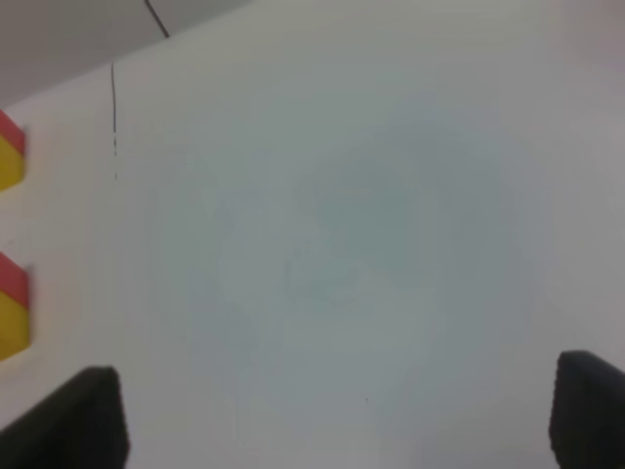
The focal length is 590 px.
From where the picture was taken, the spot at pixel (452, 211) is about 44.5 cm away.
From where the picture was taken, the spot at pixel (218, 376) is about 41.5 cm away.
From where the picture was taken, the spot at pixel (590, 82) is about 48.5 cm away.
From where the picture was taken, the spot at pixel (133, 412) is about 41.3 cm away.
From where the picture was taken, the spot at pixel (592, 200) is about 42.0 cm away.
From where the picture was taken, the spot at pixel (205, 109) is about 59.4 cm away.
